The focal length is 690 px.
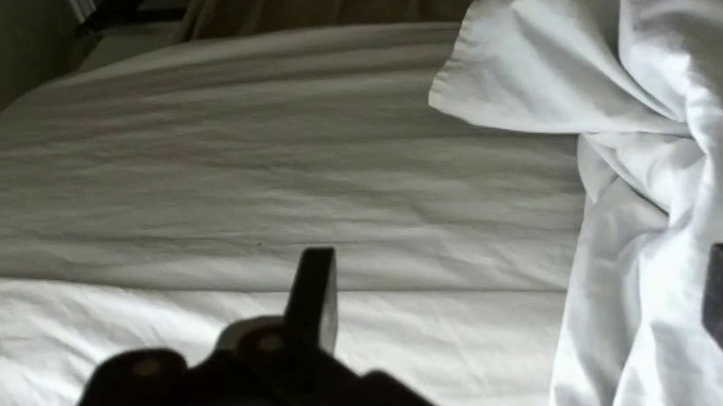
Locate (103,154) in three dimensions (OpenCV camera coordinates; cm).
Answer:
(-16.4, -3.2, 45.0)

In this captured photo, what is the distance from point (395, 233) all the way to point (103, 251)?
0.528 ft

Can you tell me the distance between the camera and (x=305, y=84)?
0.464 meters

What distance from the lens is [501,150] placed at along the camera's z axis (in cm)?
39.0

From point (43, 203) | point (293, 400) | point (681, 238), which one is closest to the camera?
point (293, 400)

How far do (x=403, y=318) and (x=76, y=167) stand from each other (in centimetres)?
23.9

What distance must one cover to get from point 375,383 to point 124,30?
0.605 meters

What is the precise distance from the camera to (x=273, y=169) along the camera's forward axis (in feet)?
1.351

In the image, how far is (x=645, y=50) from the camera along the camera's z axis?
26.5cm

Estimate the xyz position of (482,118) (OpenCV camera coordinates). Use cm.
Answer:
(6.4, -4.5, 36.2)

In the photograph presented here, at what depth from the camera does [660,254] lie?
0.241m

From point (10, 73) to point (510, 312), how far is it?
0.552 meters

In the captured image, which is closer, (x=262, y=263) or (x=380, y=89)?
(x=262, y=263)

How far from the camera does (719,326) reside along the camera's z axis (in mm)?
152

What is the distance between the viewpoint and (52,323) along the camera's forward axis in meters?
0.373

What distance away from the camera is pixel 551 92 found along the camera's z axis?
0.325m

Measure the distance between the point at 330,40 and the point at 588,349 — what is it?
301 mm

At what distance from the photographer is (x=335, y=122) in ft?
1.420

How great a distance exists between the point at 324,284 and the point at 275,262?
0.237m

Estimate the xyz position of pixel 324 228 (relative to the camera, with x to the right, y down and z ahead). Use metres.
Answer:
(-0.019, 0.013, 0.372)

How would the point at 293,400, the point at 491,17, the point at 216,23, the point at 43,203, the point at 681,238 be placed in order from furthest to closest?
the point at 216,23 → the point at 43,203 → the point at 491,17 → the point at 681,238 → the point at 293,400

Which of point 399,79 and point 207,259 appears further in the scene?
point 399,79
